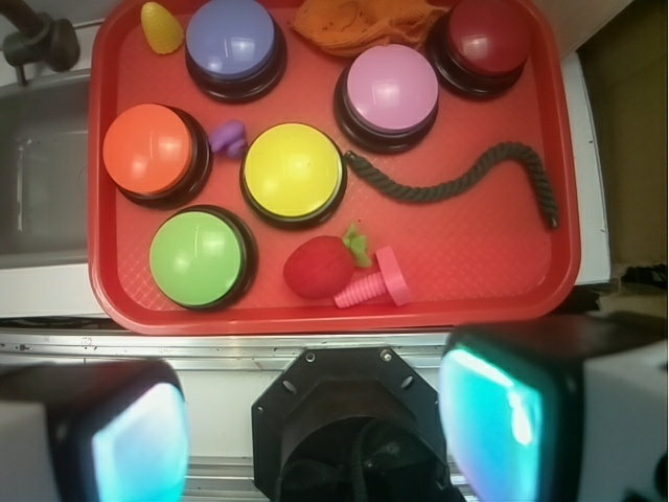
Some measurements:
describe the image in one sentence A top-down wrist-camera view of a red tray holding colorful round buttons, a dark cord and several small toy-like items, with dark gripper parts glowing blue-green at the bottom.
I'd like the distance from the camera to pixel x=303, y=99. 29.7 centimetres
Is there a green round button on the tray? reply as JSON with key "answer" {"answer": "yes"}
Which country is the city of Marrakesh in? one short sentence Marrakesh is in Morocco.
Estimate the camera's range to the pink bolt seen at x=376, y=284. 26.8 centimetres
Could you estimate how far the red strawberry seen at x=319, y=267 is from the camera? 25.5 centimetres
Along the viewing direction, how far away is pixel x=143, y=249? 29.3 centimetres
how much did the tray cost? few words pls Can't tell from a photo.
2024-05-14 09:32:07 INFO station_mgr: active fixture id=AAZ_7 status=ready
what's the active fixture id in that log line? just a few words AAZ_7
